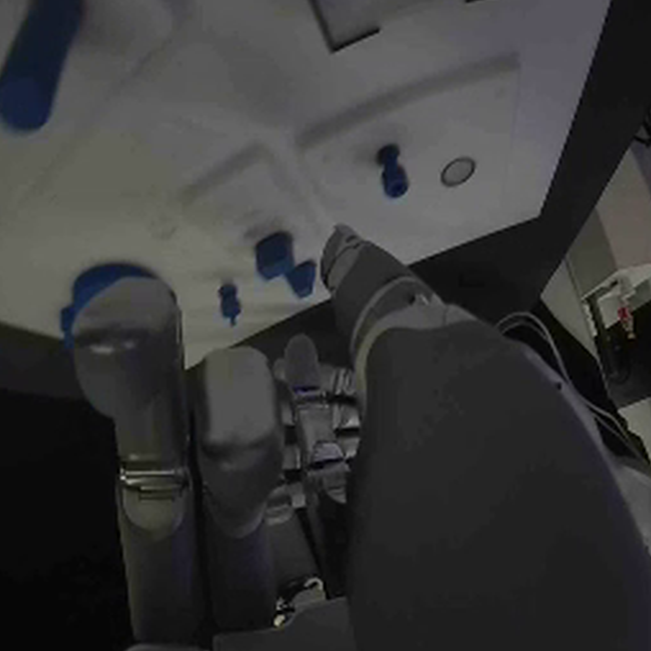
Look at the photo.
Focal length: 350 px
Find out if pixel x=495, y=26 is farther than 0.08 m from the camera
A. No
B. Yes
B.
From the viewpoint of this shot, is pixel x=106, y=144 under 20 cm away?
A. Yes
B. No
A.
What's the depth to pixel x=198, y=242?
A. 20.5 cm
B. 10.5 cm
A.
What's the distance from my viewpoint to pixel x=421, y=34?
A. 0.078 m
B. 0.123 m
B.
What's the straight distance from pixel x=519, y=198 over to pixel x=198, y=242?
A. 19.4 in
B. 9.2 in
B.
